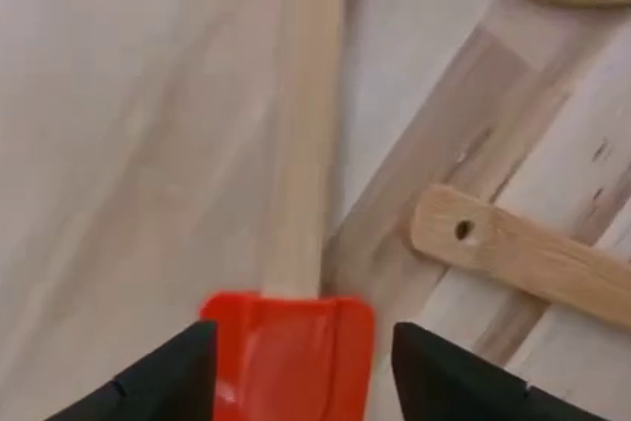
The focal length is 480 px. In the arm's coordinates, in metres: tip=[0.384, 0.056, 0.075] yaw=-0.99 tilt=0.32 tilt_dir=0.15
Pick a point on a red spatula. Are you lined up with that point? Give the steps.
Red spatula: at (294, 337)
Where the gripper would land: (272, 316)
Offset right in the image ≈ 0.008 m
Offset up in the image ≈ -0.008 m
Image right, in the arm's axes = (cos(yaw), sin(yaw)) = (cos(-0.99), sin(-0.99)) = (0.549, -0.836)
Image up, in the arm's axes = (-sin(yaw), cos(yaw)) = (0.836, 0.549)
Move = offset right * image right + offset up * image up = 0.008 * (0.549, -0.836) + (-0.008) * (0.836, 0.549) = (-0.002, -0.011) m
Goal = tip + move = (0.384, 0.056) + (-0.002, -0.011) = (0.382, 0.045) m
Length of the move = sqrt((-0.002)^2 + (-0.011)^2) = 0.011 m
Lined up (within 0.02 m)? 0.011 < 0.02, so yes
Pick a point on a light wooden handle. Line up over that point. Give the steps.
Light wooden handle: at (468, 233)
Where the gripper would land: (272, 316)
Offset right in the image ≈ 0.071 m
Offset up in the image ≈ 0.029 m
Image right, in the arm's axes = (cos(yaw), sin(yaw)) = (cos(-0.99), sin(-0.99)) = (0.549, -0.836)
Image up, in the arm's axes = (-sin(yaw), cos(yaw)) = (0.836, 0.549)
Move = offset right * image right + offset up * image up = 0.071 * (0.549, -0.836) + 0.029 * (0.836, 0.549) = (0.063, -0.043) m
Goal = tip + move = (0.384, 0.056) + (0.063, -0.043) = (0.447, 0.013) m
Length of the move = sqrt(0.063^2 + (-0.043)^2) = 0.076 m
Lined up before moving (within 0.02 m)? 0.076 >= 0.02, so no
